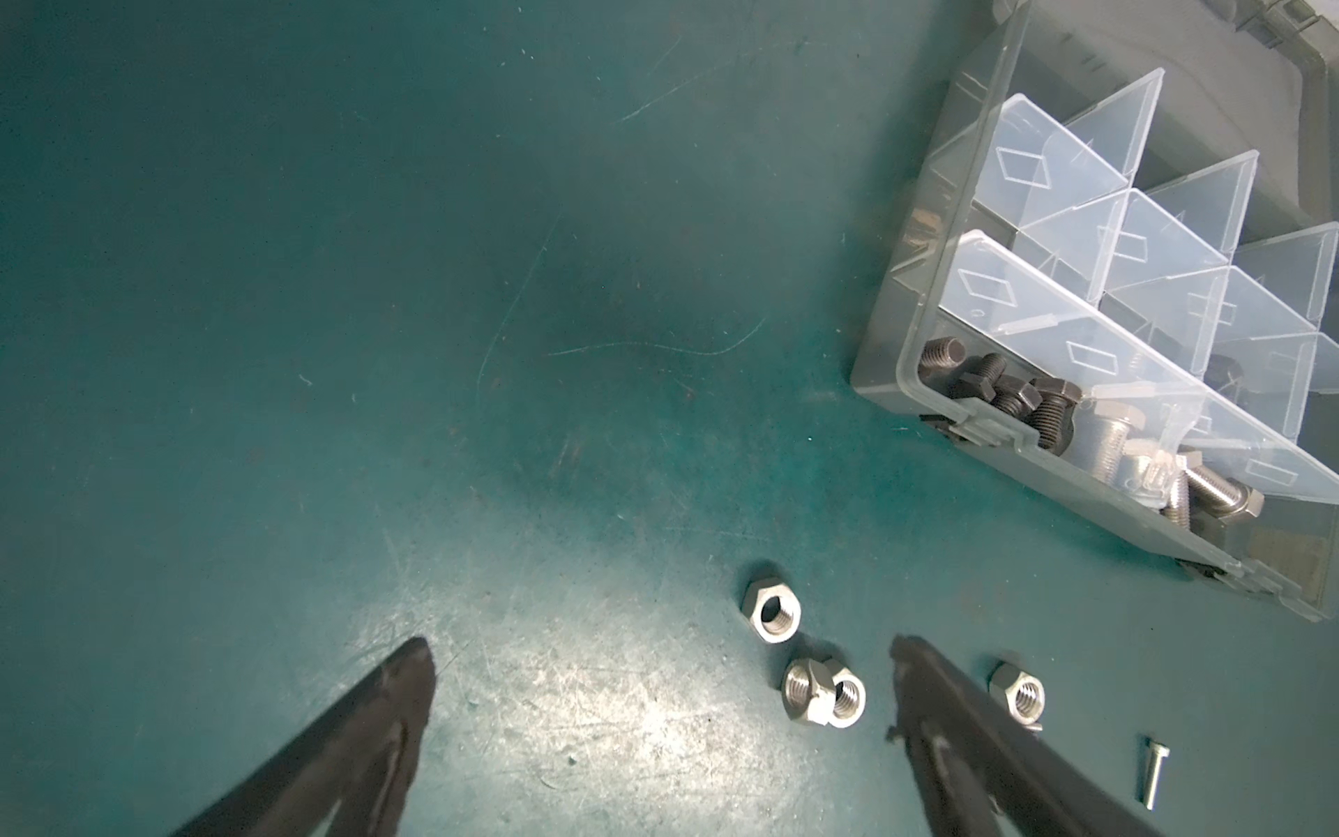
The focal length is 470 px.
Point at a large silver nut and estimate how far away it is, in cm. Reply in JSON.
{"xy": [769, 591], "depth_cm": 21.6}
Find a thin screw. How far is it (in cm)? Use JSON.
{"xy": [1160, 751], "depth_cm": 27.7}
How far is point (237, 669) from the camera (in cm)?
17.4
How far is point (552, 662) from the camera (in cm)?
20.1
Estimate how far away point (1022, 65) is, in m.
0.25
